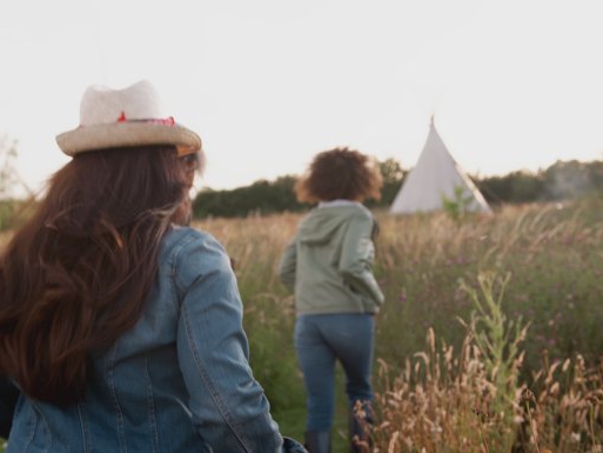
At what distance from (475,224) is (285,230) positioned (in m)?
2.54

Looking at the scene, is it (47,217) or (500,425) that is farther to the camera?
(500,425)

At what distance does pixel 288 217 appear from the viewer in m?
16.3

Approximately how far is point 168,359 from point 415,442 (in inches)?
59.6

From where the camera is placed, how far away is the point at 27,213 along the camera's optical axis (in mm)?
1725

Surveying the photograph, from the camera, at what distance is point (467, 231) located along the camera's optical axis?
861 cm

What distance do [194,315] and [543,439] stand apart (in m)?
1.93

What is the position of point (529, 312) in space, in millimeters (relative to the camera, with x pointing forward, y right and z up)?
(4513, 1267, -477)

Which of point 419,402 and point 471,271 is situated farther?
point 471,271

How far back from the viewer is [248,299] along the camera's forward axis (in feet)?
19.4

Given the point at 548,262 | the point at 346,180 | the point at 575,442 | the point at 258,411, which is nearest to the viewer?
the point at 258,411

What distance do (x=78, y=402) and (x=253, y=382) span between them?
0.34 metres

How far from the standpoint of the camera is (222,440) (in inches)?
56.0

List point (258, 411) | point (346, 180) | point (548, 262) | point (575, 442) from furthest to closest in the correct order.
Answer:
point (548, 262) > point (346, 180) > point (575, 442) > point (258, 411)

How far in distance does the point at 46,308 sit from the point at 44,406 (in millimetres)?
199

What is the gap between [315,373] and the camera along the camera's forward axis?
12.6ft

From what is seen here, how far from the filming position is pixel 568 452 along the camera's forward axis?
8.89 ft

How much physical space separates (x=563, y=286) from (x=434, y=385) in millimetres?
2441

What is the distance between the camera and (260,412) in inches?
55.9

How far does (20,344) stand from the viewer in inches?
57.7

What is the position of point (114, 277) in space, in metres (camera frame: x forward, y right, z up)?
(1.44, -0.34, -0.09)

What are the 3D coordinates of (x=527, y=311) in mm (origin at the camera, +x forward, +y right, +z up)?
(4667, 1297, -487)

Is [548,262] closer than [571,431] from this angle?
No
